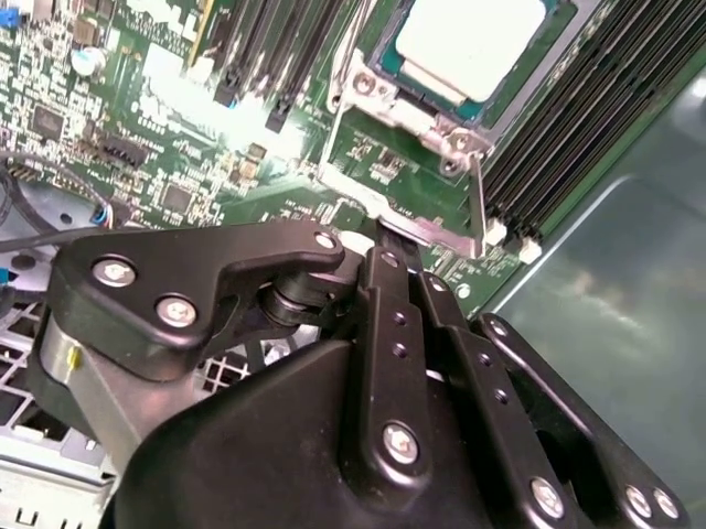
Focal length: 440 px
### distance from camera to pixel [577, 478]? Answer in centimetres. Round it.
Approximately 9 centimetres.

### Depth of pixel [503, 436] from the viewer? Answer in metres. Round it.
Approximately 0.07 metres.

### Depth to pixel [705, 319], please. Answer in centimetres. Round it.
Approximately 18 centimetres.

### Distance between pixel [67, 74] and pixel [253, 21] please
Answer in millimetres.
Approximately 79 millimetres.

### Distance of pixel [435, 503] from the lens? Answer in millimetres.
Approximately 64 millimetres.

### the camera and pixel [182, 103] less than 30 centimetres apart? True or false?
True.

